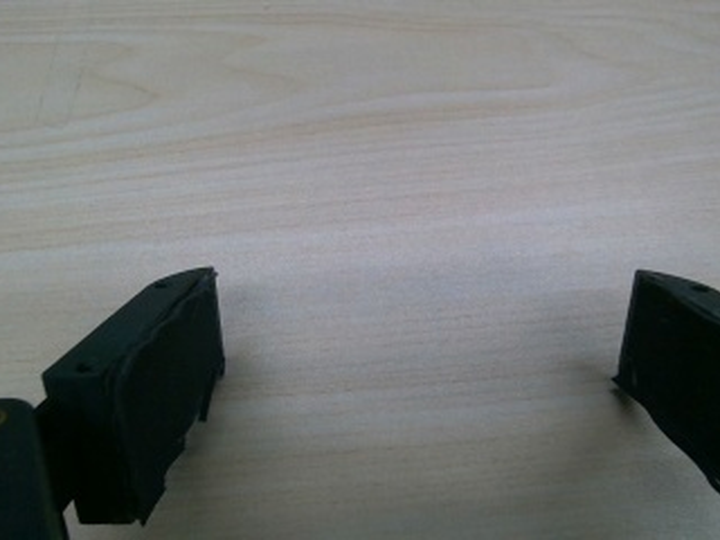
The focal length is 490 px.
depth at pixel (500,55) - 14.9 centimeters
